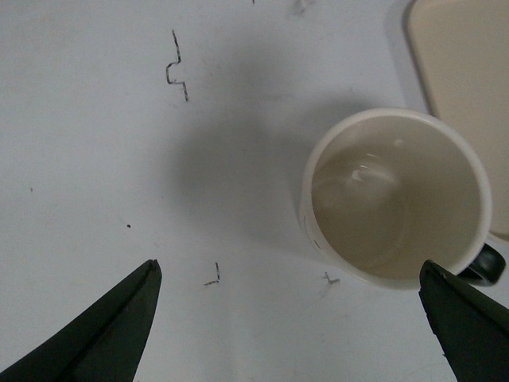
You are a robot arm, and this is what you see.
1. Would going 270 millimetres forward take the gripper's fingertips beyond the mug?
Yes.
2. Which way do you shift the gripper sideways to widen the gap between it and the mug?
Left.
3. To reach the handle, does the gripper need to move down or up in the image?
Down.
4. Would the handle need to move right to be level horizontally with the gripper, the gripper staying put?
No.
